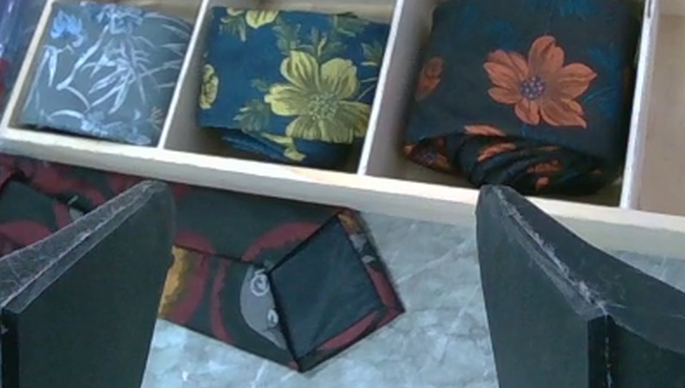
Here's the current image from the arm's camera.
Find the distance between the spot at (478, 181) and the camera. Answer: ~32.2cm
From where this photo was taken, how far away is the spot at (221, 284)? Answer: ~39.0cm
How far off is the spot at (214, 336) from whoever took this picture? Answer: ~38.6cm
